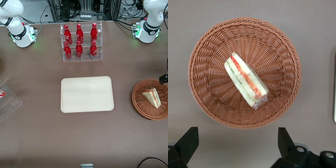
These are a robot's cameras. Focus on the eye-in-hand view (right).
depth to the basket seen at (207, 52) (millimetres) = 360
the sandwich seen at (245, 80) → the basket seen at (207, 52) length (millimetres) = 139
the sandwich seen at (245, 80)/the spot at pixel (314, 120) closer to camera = sandwich seen at (245, 80)
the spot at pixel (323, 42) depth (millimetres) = 389
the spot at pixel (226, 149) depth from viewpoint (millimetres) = 469
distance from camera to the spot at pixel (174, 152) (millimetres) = 101
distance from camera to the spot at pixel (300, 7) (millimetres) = 366
